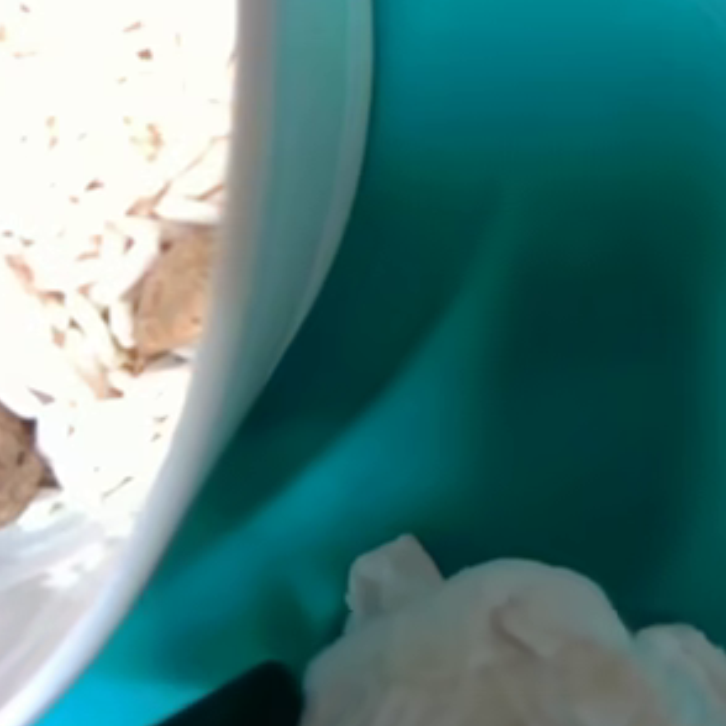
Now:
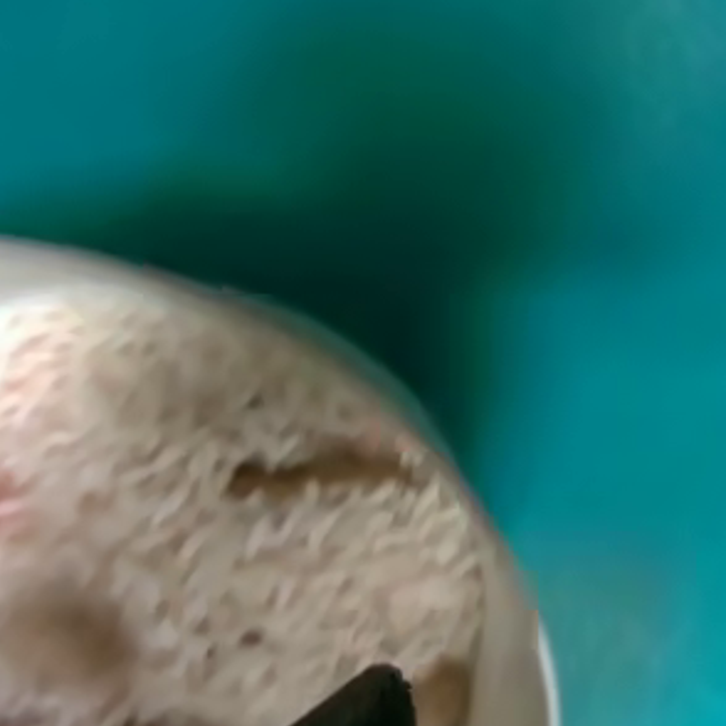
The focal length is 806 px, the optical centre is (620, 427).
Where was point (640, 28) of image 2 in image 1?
out of view
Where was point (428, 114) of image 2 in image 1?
out of view
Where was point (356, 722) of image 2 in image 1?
on the gripper
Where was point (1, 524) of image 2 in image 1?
out of view
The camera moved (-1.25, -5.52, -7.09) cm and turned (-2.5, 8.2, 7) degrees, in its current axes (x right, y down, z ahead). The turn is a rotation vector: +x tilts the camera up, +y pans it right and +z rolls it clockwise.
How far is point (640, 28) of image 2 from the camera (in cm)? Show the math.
In image 1: out of view, so can't triangulate
Depth ≈ 11.9 cm
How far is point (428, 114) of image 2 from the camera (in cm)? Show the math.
In image 1: out of view, so can't triangulate
Depth ≈ 11.9 cm
